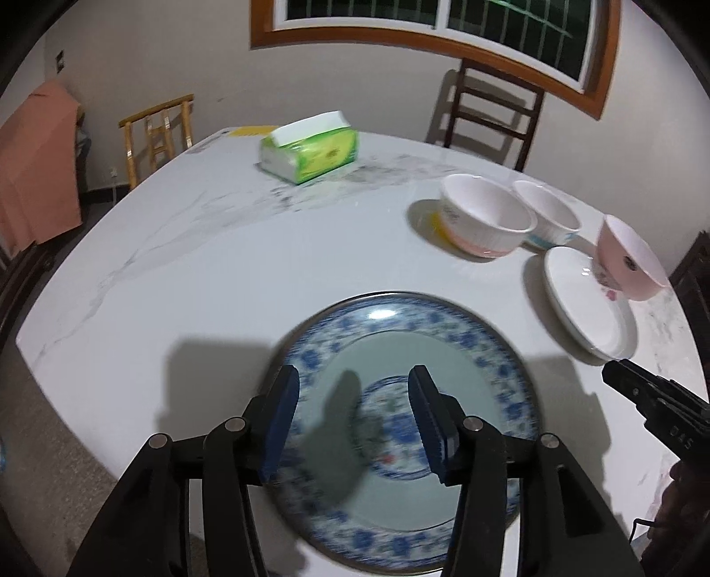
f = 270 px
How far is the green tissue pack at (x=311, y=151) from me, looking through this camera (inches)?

Estimated at 13.3 inches.

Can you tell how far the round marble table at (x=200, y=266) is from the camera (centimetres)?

I'd estimate 25.6 centimetres.

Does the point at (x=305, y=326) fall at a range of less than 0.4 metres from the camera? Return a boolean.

True

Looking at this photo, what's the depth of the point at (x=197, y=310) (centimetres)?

Its depth is about 22.3 centimetres.

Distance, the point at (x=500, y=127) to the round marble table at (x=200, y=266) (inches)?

42.3 inches or so.

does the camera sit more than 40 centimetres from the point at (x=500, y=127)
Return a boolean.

True

